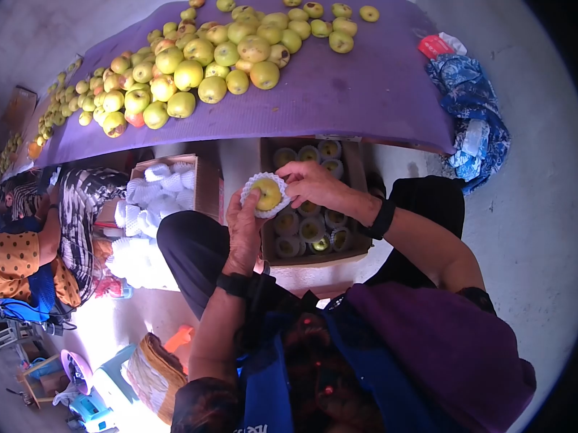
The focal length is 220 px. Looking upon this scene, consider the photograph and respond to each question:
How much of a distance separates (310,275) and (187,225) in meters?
0.512

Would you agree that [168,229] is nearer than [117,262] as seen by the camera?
Yes

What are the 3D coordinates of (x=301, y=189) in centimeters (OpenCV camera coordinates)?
(1.9, -4.2, 34.3)

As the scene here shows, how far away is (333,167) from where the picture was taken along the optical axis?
720mm

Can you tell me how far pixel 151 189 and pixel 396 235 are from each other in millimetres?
679

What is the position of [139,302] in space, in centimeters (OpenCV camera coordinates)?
(-67.9, 41.0, 80.1)

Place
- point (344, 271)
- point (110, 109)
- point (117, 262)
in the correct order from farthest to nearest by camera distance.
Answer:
point (344, 271), point (117, 262), point (110, 109)

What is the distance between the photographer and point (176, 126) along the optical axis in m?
0.438

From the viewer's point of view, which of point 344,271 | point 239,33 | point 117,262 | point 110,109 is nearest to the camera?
point 239,33

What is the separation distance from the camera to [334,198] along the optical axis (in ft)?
1.072

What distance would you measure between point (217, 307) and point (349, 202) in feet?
0.870

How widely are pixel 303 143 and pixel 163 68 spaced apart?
0.521 meters

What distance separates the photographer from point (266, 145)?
758 mm

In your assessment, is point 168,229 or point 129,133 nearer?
point 168,229

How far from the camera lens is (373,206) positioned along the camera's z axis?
31.1 centimetres

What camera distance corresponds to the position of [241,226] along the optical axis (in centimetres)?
36.0

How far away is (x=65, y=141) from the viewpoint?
1.681ft

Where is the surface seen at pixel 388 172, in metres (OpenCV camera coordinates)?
(0.405, -0.176, 0.823)

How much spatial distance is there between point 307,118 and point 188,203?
42.7 centimetres

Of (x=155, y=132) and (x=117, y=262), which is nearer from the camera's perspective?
(x=155, y=132)

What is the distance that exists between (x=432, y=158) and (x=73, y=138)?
4.716 feet

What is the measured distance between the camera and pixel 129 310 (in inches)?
31.55

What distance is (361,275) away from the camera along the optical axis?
0.779 metres
